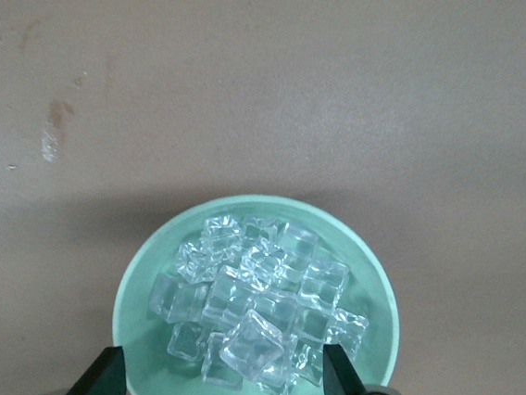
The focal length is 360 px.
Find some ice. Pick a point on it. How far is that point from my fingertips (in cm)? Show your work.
Where the fingertips would meet: pixel (223, 354), depth ≈ 16.4 cm
Ice: pixel (252, 343), depth ≈ 19.9 cm
Ahead = object depth - fingertip depth = 19.9 - 16.4 = 3.5 cm
Right of the fingertips ≈ 1.4 cm
Down from the fingertips ≈ 0.7 cm
Distance = sqrt(ahead^2 + right^2 + down^2) = sqrt(3.5^2 + 1.4^2 + 0.7^2) = 3.8 cm
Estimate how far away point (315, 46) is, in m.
0.199
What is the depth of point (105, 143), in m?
0.210
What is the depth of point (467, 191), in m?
0.208
